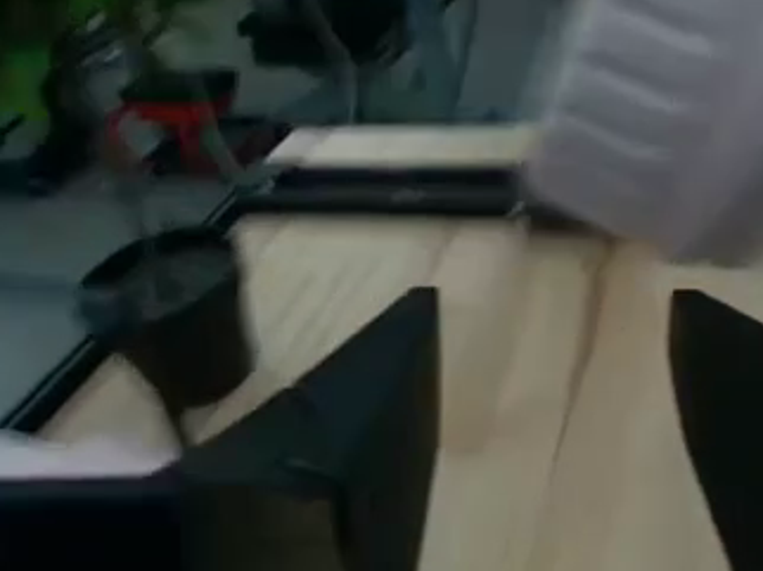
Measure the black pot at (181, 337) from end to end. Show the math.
Real span ≈ 12.6 cm
Endpoints: (149, 244), (195, 405)
Span in the image = √((195 - 149)² + (405 - 244)²) = 167 px
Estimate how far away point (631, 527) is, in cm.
43.9
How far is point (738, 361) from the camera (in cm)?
8.3
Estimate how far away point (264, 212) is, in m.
0.822
